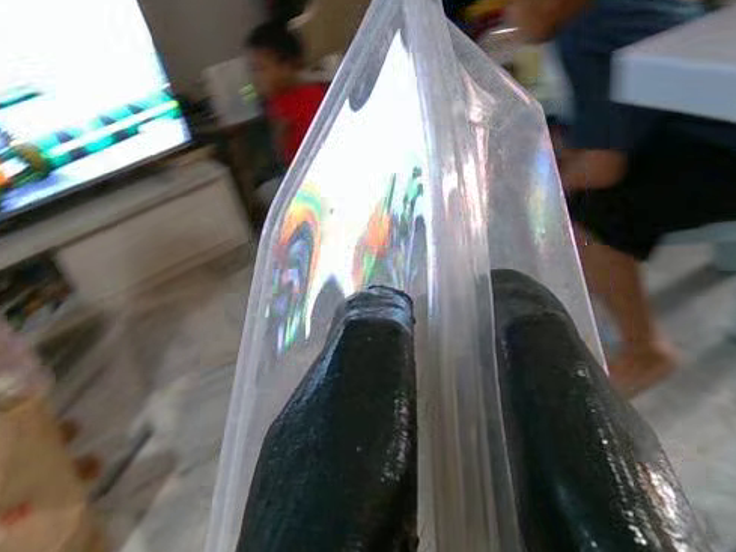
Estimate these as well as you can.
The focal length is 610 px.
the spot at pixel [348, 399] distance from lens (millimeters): 65
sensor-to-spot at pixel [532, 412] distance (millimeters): 66
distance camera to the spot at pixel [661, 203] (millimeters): 959
